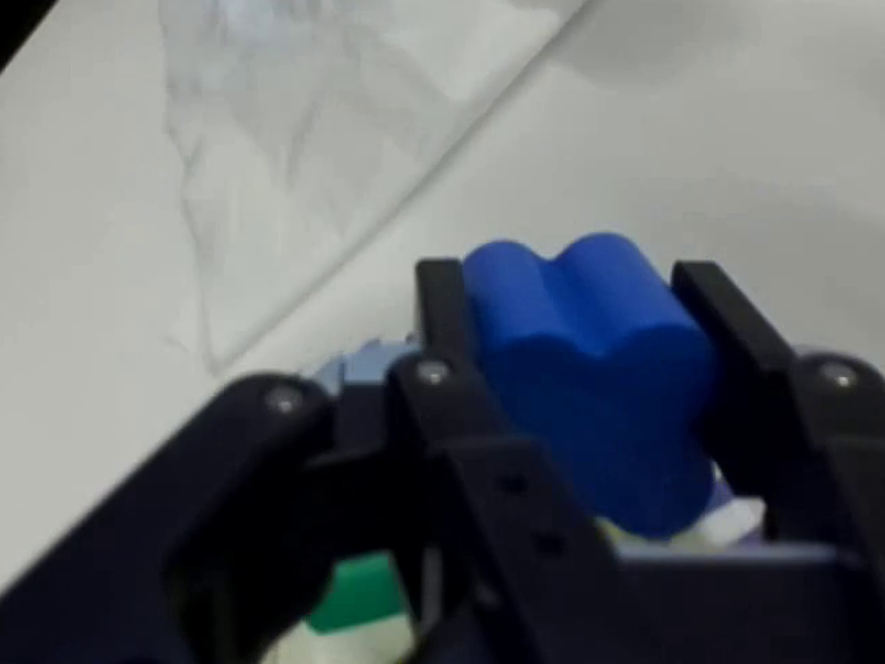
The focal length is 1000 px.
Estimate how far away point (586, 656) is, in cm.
7.3
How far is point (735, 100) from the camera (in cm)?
26.8
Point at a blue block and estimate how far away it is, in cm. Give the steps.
Position in the image: (596, 388)
Opposite edges: (502, 241), (712, 510)
Apparent size = sqrt((712 - 502)^2 + (510 - 241)^2) = 341 px
Actual size: about 5.5 cm
Depth = focal length * actual size / apparent size = 1000 * 5.5 / 341 = 16.1 cm
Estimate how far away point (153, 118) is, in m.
0.316
